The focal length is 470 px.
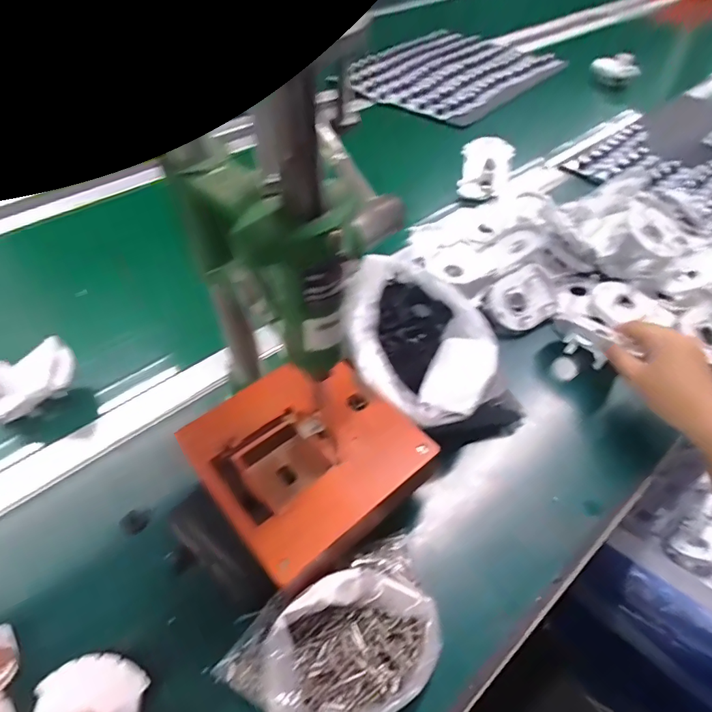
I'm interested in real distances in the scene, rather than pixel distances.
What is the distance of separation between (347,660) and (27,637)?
23.0 cm

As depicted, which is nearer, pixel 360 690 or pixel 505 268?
pixel 360 690

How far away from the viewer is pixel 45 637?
340 mm

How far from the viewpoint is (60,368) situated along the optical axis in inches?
17.59

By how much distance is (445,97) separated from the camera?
3.024ft

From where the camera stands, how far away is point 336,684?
31.3 centimetres

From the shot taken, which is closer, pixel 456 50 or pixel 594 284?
pixel 594 284

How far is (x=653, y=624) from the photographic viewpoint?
20.27 inches

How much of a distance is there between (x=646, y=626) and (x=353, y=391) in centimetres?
44.1

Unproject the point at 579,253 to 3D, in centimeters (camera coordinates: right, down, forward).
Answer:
(26.2, -11.9, 55.1)

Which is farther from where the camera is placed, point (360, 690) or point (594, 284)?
point (594, 284)

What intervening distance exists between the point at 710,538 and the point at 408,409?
0.507 meters

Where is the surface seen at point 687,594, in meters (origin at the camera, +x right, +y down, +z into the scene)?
(0.347, 0.249, 0.492)

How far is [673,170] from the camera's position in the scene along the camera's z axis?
0.735 meters

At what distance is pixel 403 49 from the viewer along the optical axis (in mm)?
1063

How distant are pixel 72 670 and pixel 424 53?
47.03 inches

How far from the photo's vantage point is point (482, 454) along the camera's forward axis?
1.499 ft

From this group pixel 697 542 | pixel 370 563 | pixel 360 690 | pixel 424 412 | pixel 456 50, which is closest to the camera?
pixel 360 690

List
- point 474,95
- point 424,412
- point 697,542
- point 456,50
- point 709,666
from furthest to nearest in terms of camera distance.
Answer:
point 456,50 → point 474,95 → point 697,542 → point 709,666 → point 424,412

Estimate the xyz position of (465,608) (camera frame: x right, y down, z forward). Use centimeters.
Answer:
(8.8, 20.4, 38.1)

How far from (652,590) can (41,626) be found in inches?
22.26

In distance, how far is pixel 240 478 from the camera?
361mm

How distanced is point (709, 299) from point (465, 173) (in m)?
0.374
